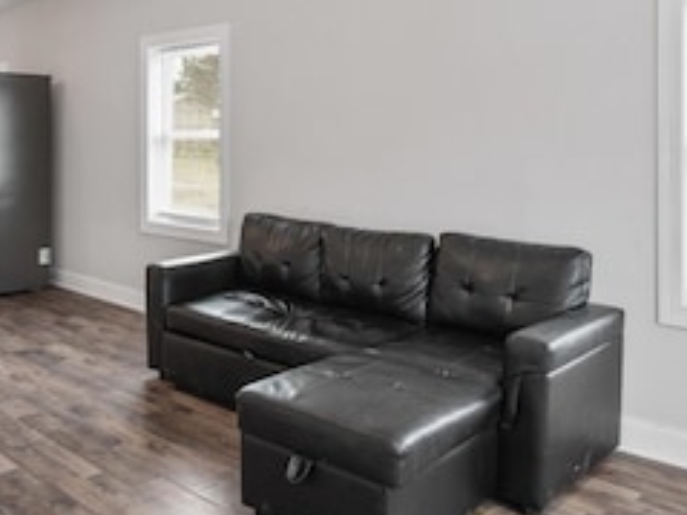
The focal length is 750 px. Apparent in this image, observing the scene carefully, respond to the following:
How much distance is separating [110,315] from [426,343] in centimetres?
304

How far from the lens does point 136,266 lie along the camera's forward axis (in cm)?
569

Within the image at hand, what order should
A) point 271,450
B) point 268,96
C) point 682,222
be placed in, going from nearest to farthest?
point 271,450, point 682,222, point 268,96

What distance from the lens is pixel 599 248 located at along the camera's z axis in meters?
3.38

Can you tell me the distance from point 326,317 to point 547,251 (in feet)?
3.61

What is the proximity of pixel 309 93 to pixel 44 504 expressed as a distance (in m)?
2.63

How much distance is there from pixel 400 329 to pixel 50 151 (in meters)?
4.10

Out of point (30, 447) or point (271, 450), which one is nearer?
point (271, 450)

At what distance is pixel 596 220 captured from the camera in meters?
3.37

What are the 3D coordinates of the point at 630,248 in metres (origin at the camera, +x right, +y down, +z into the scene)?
(1.21, -0.06, 3.30)

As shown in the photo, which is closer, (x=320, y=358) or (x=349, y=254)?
(x=320, y=358)

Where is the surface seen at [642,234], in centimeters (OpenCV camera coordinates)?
(124, -12, 326)

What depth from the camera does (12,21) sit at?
6664 mm

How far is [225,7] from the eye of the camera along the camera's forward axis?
4.76 m

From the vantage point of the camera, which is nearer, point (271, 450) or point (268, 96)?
point (271, 450)

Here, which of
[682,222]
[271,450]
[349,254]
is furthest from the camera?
[349,254]

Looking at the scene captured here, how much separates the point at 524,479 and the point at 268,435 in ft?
3.06

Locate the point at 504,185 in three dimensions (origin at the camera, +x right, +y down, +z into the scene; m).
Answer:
(0.76, -0.37, 3.62)

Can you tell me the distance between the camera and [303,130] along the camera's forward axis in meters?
4.48

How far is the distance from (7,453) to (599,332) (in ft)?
8.11

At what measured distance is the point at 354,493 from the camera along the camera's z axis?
2.43m

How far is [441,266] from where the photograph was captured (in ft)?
11.8

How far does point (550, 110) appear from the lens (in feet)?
11.2
